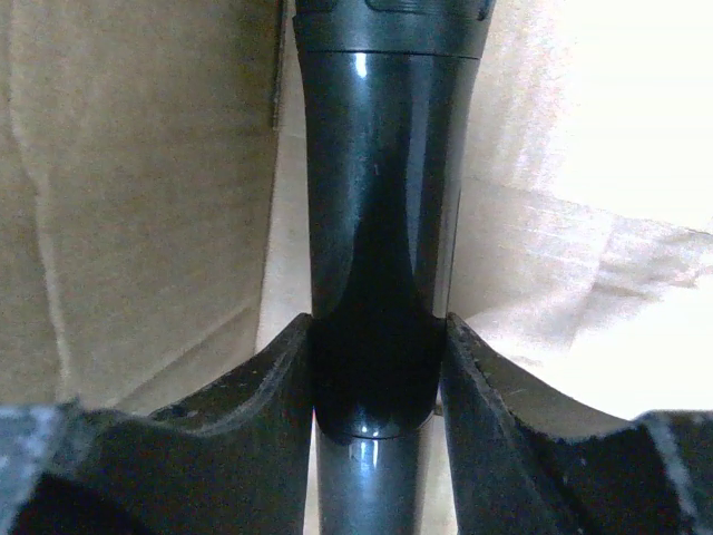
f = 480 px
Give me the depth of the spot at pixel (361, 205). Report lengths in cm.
11.0 cm.

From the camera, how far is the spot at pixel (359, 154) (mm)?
106 mm.

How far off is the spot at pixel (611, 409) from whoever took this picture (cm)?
18.2 cm.

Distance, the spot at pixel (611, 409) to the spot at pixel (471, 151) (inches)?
4.5 in.

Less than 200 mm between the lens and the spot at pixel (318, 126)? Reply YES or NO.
YES.

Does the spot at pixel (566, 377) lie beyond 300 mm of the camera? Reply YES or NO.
NO.

